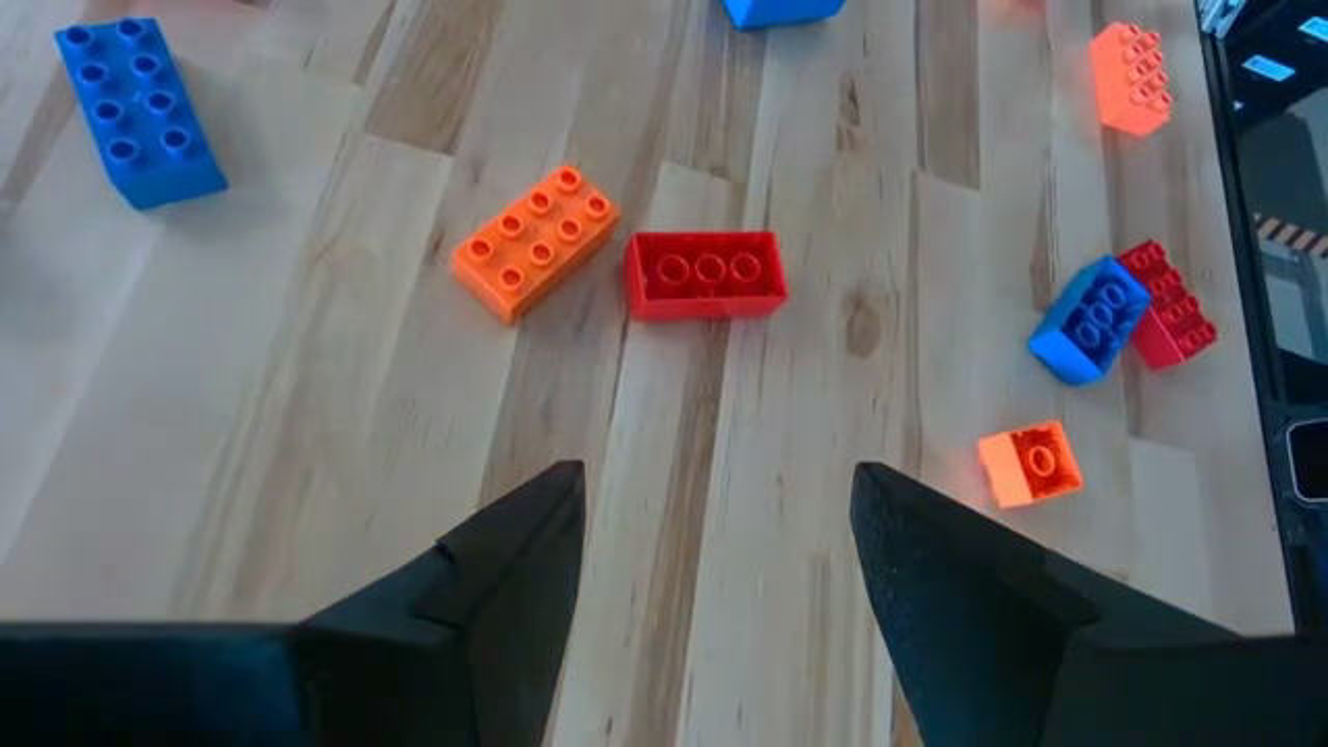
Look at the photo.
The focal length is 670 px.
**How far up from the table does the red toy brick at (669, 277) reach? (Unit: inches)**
1.0 inches

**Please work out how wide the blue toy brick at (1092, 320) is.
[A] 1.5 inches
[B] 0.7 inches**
A

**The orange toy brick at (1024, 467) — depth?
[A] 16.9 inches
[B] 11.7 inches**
B

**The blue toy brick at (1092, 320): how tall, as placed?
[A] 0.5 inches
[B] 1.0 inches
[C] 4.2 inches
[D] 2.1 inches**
B

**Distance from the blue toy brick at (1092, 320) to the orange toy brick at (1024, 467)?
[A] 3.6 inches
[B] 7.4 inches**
A

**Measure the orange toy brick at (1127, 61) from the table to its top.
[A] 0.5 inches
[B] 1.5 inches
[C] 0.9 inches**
C

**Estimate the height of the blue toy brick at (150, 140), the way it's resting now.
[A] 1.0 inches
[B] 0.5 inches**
A

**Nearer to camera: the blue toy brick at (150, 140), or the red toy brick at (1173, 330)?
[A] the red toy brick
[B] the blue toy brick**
B

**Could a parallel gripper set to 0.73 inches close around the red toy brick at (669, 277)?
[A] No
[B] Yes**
A

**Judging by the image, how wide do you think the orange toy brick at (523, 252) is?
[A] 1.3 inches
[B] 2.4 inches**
A

